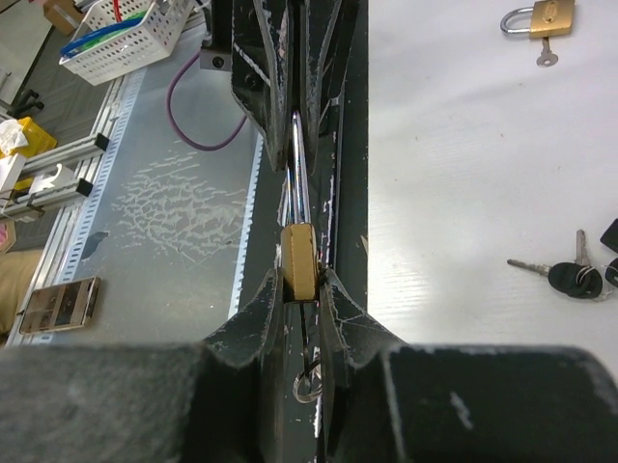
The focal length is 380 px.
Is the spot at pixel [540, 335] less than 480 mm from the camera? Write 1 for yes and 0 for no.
1
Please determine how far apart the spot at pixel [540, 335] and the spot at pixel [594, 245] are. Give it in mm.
91 mm
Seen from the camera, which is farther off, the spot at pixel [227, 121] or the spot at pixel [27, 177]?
the spot at pixel [27, 177]
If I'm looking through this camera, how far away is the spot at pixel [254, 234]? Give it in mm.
487 mm
